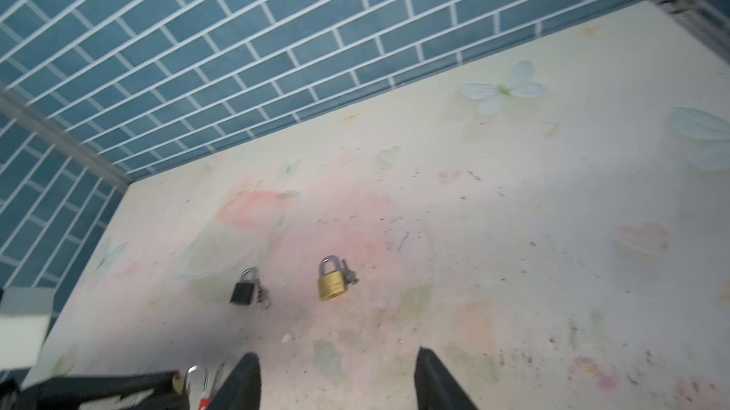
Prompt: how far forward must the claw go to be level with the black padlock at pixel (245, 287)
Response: 280 millimetres

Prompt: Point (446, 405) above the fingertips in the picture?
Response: No

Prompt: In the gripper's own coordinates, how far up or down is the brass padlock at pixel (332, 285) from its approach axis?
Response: 188 millimetres down

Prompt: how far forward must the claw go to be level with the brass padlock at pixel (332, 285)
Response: 237 millimetres

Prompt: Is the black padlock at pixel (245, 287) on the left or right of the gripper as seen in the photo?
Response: Left

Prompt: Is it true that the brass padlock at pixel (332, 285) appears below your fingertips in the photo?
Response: No

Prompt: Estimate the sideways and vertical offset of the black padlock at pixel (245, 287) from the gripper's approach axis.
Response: 124 millimetres left, 231 millimetres down

